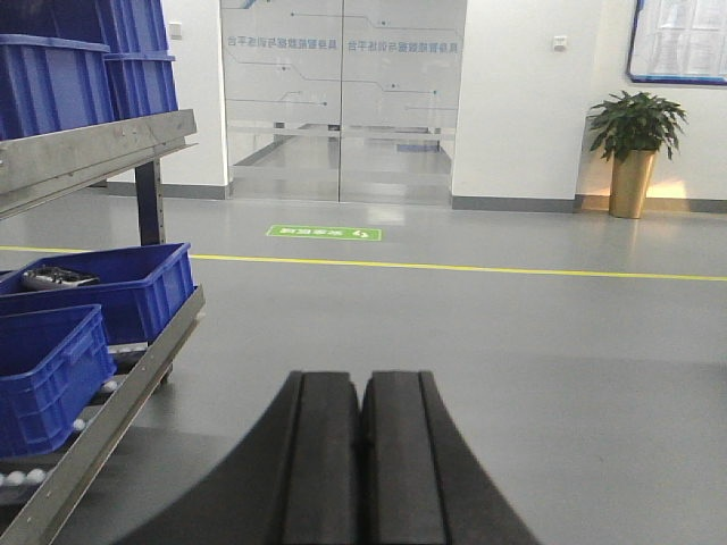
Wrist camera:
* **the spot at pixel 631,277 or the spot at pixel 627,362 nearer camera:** the spot at pixel 627,362
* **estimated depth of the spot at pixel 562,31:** 3.98 meters
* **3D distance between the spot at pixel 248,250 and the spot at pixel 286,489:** 3.24 meters
